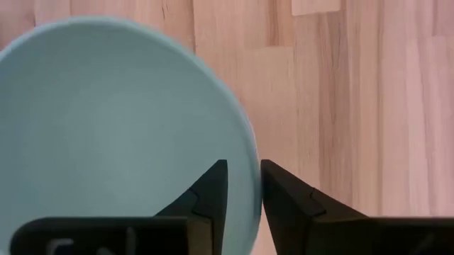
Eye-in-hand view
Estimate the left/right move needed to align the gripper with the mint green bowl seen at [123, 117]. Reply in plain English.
The left/right displacement of the mint green bowl relative to the tool tip is 0.071 m to the left.
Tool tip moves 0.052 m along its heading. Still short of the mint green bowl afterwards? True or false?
False
